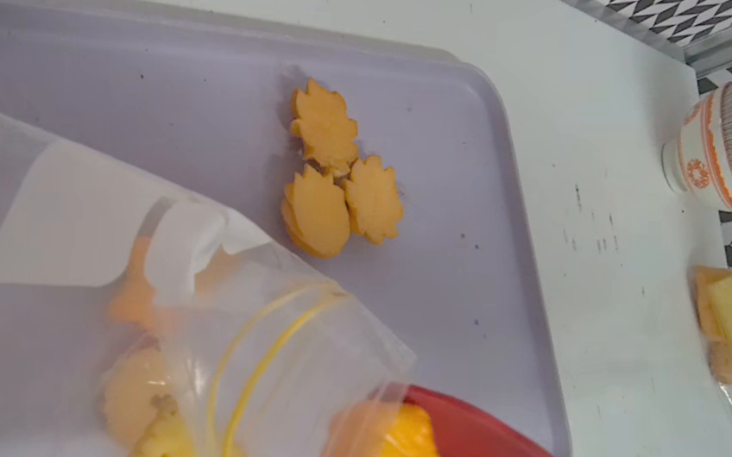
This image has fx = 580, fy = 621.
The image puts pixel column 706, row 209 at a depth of 74.8 cm.
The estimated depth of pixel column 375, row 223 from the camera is 32.9 cm.
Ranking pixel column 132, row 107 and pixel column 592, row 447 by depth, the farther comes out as pixel column 592, row 447.
